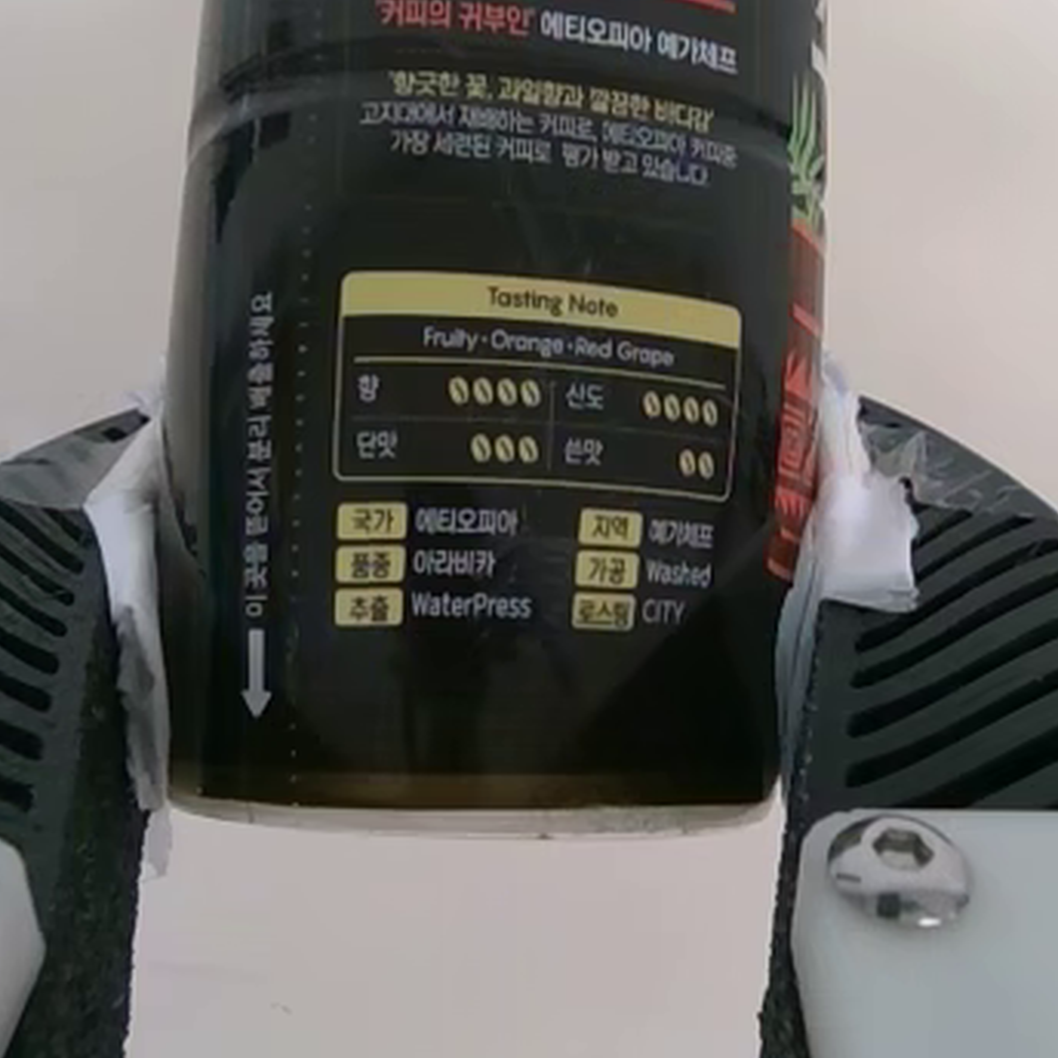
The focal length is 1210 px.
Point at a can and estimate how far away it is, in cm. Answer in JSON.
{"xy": [499, 269], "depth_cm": 9.2}
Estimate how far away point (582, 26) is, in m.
0.10
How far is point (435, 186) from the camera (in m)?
0.09
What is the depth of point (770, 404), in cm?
9.9
